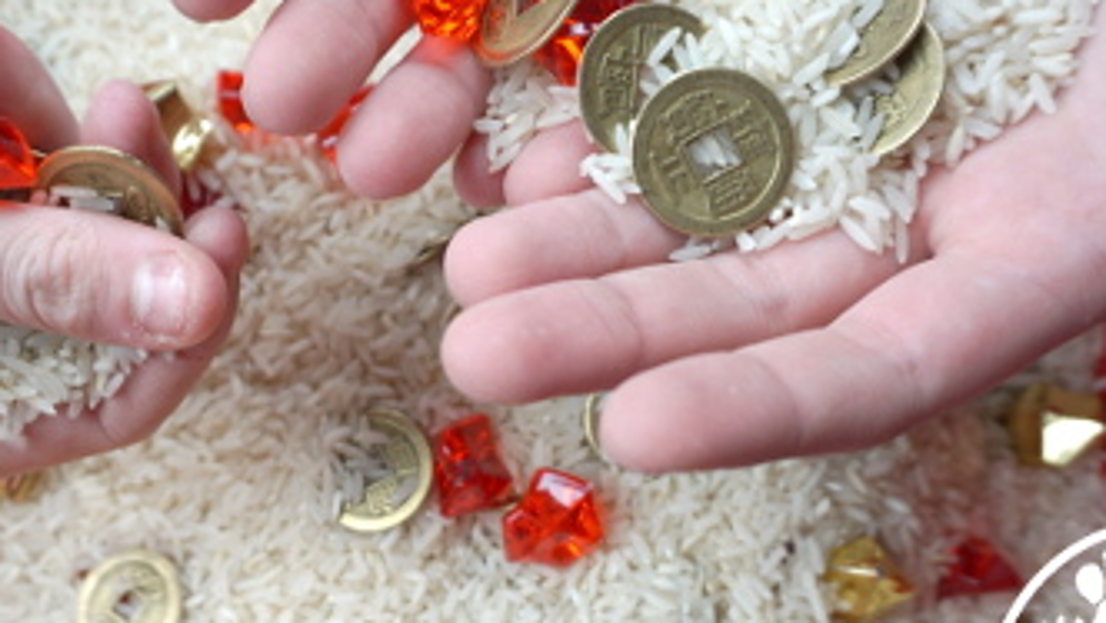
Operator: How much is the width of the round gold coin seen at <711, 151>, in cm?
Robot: About 2.5 cm across.
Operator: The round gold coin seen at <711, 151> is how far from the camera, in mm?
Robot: Close to 333 mm.
